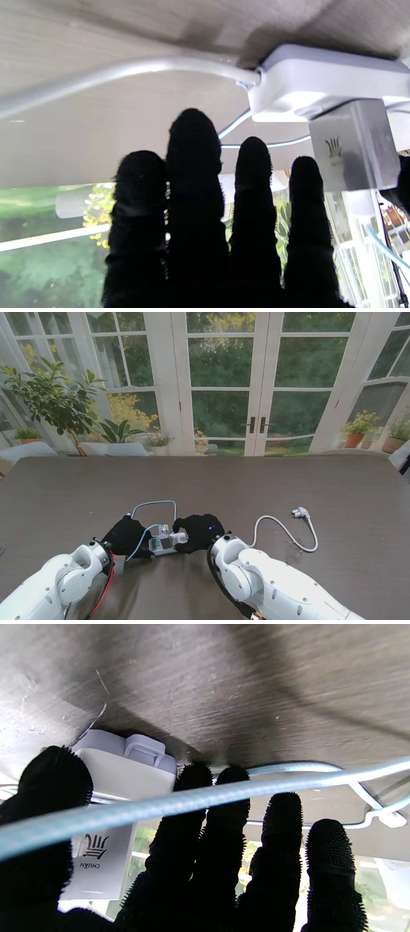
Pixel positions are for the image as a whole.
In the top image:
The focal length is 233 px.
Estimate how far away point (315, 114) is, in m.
0.155
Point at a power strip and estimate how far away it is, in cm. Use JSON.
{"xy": [331, 77], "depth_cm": 12.7}
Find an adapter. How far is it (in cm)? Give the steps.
Location: (352, 145)
Edge pixels: (342, 105), (366, 189)
Apparent span = √((366 - 342)² + (189 - 105)²) = 87 px
Physical span ≈ 5.3 cm
Depth = focal length · physical span / apparent span = 233 · 5.3 / 87 = 14.2 cm
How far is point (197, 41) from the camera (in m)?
0.111
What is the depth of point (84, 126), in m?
0.186
